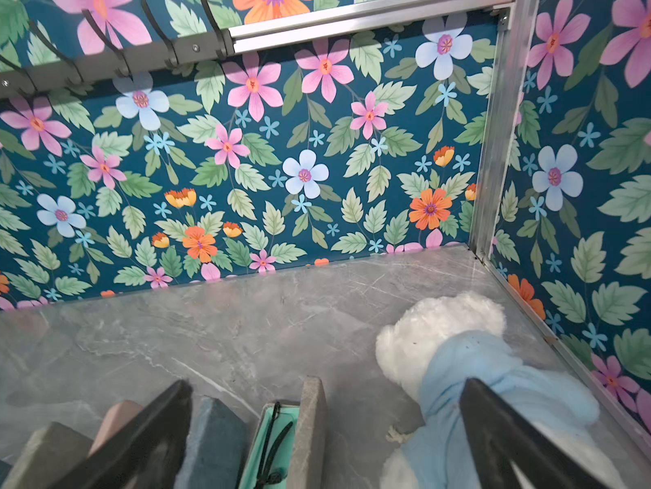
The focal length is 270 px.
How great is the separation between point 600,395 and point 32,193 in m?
0.966

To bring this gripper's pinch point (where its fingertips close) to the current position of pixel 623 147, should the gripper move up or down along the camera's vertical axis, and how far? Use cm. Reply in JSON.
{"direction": "up", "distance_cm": 15.1}

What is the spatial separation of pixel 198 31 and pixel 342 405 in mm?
536

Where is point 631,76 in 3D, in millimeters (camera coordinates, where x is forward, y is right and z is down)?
(296, 320, -164)

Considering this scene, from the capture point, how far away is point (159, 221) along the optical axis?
54.8cm

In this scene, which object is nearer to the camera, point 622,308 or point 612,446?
point 612,446

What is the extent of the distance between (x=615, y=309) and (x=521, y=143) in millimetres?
255

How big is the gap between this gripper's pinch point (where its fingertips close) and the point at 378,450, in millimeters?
274

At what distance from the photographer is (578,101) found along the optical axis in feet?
1.177

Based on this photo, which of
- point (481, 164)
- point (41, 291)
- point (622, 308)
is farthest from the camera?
point (41, 291)

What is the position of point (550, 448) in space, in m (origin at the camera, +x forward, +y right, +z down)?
(0.067, 0.053, 0.045)

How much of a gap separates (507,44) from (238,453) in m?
0.643

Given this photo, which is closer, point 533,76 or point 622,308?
point 622,308

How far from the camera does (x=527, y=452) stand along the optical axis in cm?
6.6

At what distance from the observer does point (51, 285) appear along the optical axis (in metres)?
0.609

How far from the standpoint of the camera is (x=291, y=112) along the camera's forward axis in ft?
1.528

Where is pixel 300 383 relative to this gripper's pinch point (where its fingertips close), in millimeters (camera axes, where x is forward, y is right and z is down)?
(292, -33, 133)

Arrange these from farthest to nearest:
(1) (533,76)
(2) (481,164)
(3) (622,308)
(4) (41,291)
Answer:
(4) (41,291), (2) (481,164), (1) (533,76), (3) (622,308)

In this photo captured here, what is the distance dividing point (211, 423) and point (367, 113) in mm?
469

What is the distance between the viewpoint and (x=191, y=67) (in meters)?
0.425

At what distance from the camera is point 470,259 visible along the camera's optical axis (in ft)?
1.873

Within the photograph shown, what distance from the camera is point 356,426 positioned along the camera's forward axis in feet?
1.085

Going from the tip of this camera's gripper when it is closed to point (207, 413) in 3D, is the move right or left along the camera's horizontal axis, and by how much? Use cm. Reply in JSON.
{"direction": "left", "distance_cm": 11.8}

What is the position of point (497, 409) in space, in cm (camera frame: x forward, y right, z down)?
(8.0, 4.8, 4.3)

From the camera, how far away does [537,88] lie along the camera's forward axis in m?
0.411

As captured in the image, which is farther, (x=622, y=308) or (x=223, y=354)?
(x=223, y=354)

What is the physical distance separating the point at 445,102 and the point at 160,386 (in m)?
0.629
